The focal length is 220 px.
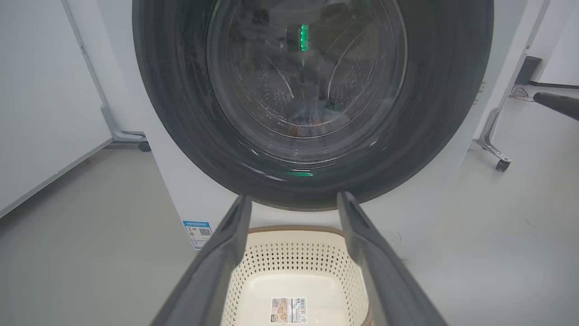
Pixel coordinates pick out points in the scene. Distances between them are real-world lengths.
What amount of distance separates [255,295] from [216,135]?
0.362m

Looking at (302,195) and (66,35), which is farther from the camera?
(66,35)

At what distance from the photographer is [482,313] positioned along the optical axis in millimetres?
537

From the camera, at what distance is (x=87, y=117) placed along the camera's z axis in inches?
39.02

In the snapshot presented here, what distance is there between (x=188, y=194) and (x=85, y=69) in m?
1.013

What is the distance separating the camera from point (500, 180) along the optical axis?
3.336 ft

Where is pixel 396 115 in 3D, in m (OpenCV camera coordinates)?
(0.163, -0.089, 0.341)

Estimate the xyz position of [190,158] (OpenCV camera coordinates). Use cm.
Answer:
(-16.7, -2.6, 37.0)

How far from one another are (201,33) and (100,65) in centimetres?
105.6

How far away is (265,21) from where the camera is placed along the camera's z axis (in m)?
0.318

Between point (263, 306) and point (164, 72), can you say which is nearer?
point (164, 72)

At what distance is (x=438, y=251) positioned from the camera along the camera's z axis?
0.689m

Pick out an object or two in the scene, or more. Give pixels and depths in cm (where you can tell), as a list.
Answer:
- clothes [310,122]
- round washing machine door [181,113]: 33.7 cm

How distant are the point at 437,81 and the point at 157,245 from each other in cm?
67.6

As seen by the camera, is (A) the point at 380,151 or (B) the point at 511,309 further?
(B) the point at 511,309

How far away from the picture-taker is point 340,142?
396mm

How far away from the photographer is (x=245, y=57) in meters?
0.345

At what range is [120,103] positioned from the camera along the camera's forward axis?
3.541 feet
